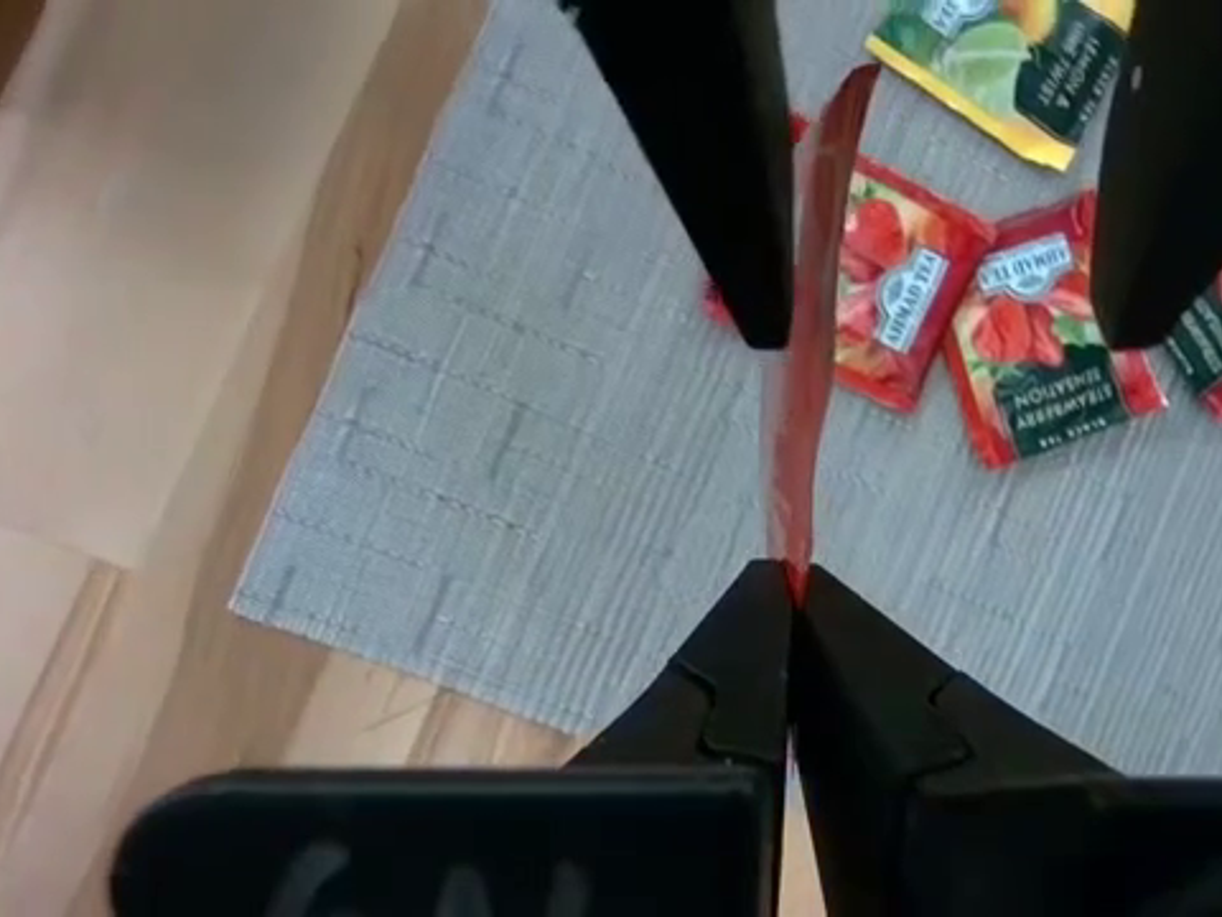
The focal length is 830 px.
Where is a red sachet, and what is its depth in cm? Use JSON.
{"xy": [1050, 385], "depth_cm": 27.7}
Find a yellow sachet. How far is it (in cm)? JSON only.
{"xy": [1014, 59], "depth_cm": 27.1}
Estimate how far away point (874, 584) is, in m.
0.27
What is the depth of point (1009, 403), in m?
0.28
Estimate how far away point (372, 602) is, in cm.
24.4
